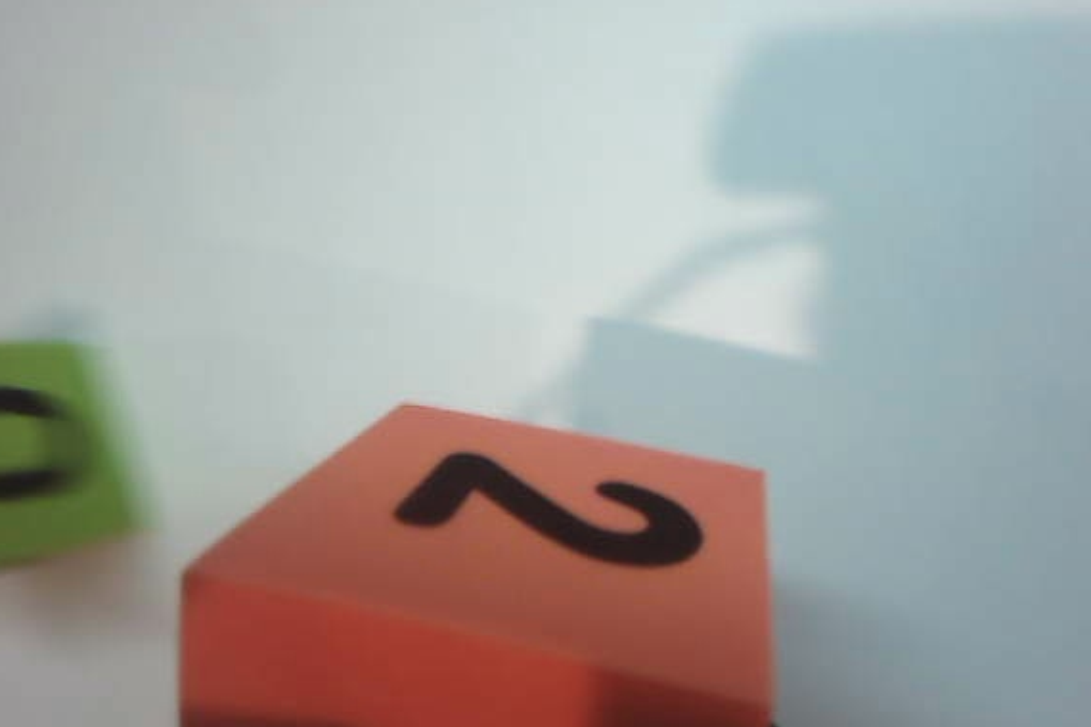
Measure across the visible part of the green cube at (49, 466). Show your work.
True size ≈ 5.5 cm
Edges: (49, 343), (49, 553)
Size in pixels = 553 - 343 = 210 px
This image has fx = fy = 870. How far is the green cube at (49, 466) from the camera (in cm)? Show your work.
Depth = focal length · true size / size in pixels = 870 · 5.5 / 210 = 22.8 cm
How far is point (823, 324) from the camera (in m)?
0.171
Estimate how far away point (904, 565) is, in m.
0.170
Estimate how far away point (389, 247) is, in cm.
20.3
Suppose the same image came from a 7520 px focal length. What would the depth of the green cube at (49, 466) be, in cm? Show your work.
Depth = focal length · true size / size in pixels = 7520 · 5.5 / 210 = 197.0 cm
